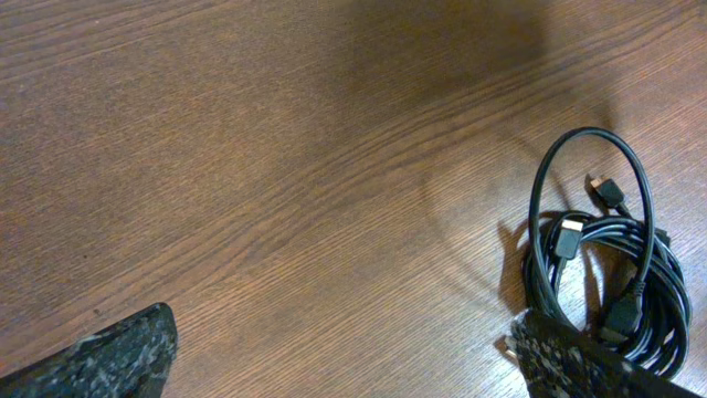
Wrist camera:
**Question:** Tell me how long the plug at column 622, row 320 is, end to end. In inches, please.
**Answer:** 2.0

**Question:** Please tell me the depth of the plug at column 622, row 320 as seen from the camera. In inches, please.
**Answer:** 10.4

